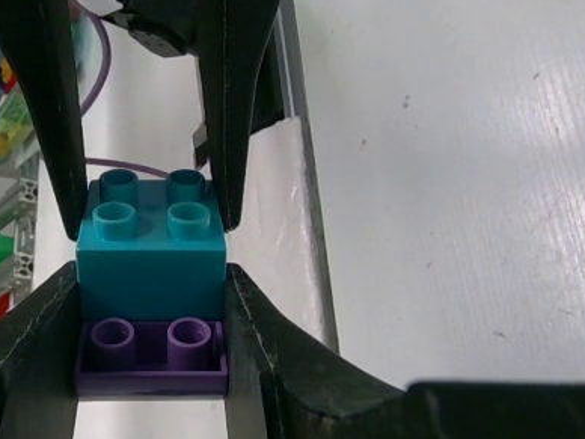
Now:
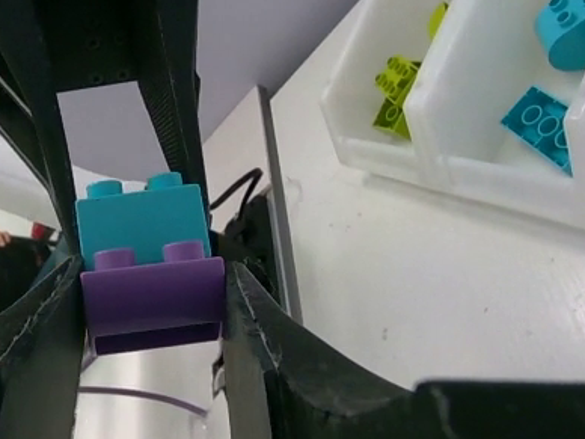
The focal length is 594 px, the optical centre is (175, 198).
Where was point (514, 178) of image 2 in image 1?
out of view
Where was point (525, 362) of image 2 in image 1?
[576, 132]
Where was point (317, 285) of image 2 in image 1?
[325, 48]
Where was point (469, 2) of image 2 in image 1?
out of view
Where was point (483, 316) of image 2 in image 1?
[531, 81]
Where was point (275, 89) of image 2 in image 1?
out of view
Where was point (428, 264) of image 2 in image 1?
[469, 24]
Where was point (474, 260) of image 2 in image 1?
[529, 18]
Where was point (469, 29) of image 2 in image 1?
out of view
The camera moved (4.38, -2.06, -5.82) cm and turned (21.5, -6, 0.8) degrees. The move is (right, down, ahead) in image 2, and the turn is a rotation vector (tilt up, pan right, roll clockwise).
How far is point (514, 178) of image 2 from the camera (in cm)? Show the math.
Same point in image 1: out of view, so can't triangulate
Depth by eye ≈ 34.5 cm
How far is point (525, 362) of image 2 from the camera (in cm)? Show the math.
Same point in image 1: (576, 132)
Lens distortion: small
Without the rotation = (576, 132) rotated by (-21.5, 6, -0.8) degrees = (688, 356)
Disparity in x = 688 − 525 = 163 px
Pixels from centre = 688 − 175 = 513 px
Depth = (focal length × move right − pixels from centre × move ahead) / disparity = (594 × 4.38 − 513 × (-5.82)) / 163 = (2601.72 − (-2985.66)) / 163 = 5587.38 / 163 = 34.3 cm
